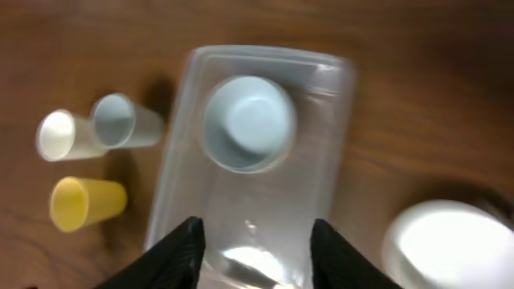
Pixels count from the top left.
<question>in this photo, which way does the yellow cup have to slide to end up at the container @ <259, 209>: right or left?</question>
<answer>right</answer>
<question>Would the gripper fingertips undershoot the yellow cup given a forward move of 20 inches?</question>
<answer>no</answer>
